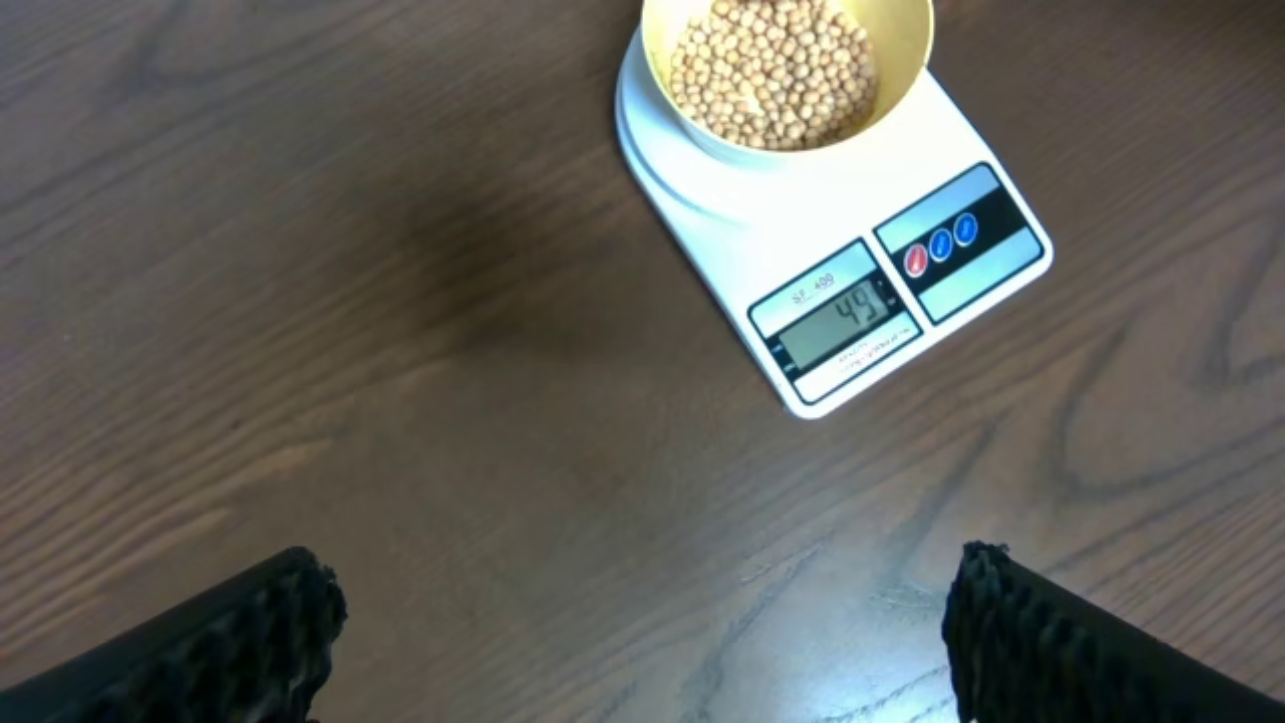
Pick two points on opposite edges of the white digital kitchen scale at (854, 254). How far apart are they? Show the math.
Actual span ≈ 15.2 cm
Edge pixels: (686, 255), (940, 89)
Span in the image = √((940 − 686)² + (255 − 89)²) = 303 px
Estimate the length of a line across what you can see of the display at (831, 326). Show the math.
Actual span ≈ 5.2 cm
Edge pixels: (790, 353), (879, 295)
Span in the image = √((879 − 790)² + (353 − 295)²) = 106 px
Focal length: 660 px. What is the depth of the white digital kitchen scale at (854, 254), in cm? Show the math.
Distance = focal length × actual span ÷ span in the image = 660 × 15.2 ÷ 303 = 33.1 cm
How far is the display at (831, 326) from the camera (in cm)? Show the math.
Distance = focal length × actual span ÷ span in the image = 660 × 5.2 ÷ 106 = 32.4 cm
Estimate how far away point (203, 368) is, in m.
0.340
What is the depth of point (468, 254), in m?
0.344
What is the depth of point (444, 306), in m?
0.340
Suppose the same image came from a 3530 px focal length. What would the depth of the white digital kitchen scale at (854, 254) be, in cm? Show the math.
Distance = focal length × actual span ÷ span in the image = 3530 × 15.2 ÷ 303 = 177.1 cm
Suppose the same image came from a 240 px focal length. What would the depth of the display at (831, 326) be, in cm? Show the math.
Distance = focal length × actual span ÷ span in the image = 240 × 5.2 ÷ 106 = 11.8 cm
